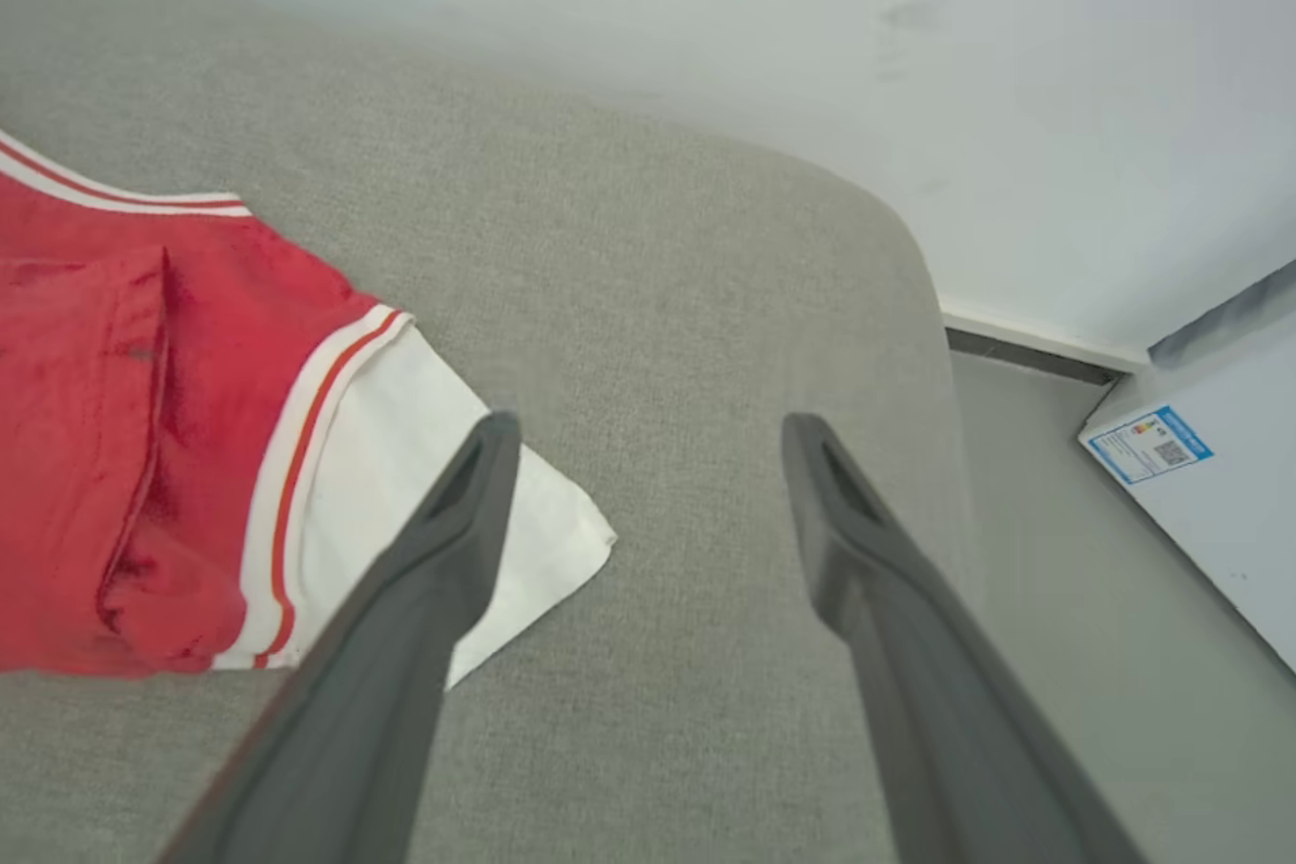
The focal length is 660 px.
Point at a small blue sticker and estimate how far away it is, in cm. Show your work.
Location: (1147, 444)
Opposite edges: (1104, 463), (1191, 430)
Size in the image = √((1191 - 1104)² + (463 - 430)²) = 93 px
True size ≈ 9.9 cm
Distance from the camera = focal length × true size / size in the image = 660 × 9.9 / 93 = 70.3 cm
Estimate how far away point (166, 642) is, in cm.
18.8
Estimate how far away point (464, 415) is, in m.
0.27
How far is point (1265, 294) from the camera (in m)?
0.69
